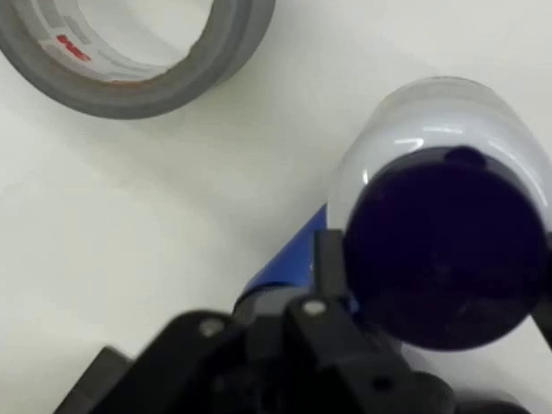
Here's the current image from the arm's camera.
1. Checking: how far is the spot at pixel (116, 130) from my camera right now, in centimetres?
30.1 cm
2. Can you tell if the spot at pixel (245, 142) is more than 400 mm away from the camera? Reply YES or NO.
NO
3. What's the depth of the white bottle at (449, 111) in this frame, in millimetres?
165 mm
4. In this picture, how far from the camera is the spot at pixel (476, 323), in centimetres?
15.1 cm
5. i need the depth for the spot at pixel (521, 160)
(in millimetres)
159 mm
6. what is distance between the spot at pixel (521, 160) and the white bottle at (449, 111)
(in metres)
0.022 m
